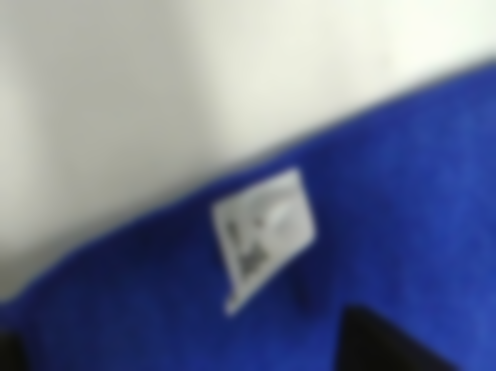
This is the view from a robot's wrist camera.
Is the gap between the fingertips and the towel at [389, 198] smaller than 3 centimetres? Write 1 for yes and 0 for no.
0
